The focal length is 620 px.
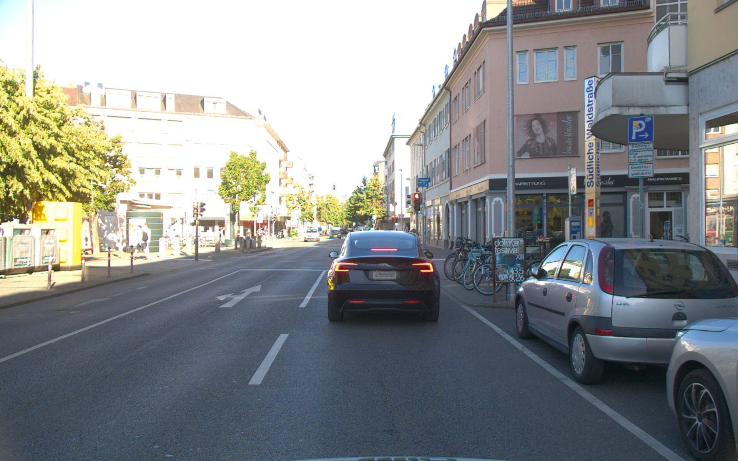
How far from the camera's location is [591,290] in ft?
20.5

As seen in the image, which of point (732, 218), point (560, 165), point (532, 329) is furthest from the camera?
point (560, 165)

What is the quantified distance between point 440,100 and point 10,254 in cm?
3424

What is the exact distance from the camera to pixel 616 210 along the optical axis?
2975 centimetres

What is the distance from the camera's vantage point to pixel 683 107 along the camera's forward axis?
12772mm

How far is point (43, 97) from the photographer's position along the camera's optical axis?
924 inches

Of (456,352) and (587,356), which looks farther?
(456,352)

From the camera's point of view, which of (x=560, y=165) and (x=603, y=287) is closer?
(x=603, y=287)

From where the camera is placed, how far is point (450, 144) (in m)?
43.6

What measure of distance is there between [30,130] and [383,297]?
17.8 m

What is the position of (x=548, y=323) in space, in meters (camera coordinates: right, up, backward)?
(2.05, -1.09, -7.34)

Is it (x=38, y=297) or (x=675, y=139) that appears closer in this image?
(x=38, y=297)

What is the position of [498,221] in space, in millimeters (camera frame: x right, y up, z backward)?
(6184, 259, -31174)

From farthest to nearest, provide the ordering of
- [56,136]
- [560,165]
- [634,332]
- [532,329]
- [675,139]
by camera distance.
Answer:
[560,165], [56,136], [675,139], [532,329], [634,332]

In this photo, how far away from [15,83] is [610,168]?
24.9 meters

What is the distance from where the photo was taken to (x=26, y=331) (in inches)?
381

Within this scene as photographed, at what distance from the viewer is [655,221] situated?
3321 centimetres

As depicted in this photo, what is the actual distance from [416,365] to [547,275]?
2258mm

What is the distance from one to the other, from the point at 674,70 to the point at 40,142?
65.2 feet

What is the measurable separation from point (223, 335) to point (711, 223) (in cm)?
944

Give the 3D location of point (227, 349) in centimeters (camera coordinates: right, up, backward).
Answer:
(-187, -148, -787)

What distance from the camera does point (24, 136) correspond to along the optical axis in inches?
830

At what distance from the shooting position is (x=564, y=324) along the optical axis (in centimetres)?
692
